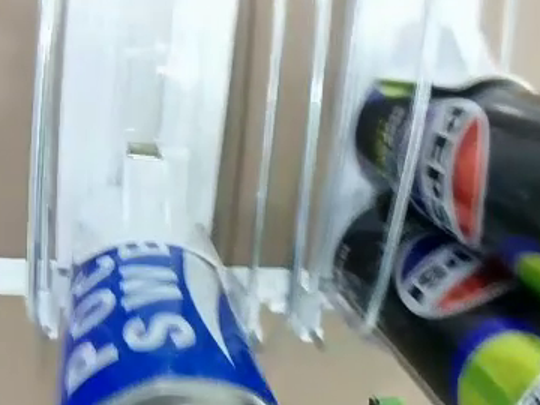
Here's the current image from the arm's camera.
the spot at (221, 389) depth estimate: 95 mm
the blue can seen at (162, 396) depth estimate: 92 mm
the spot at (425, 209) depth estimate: 186 mm
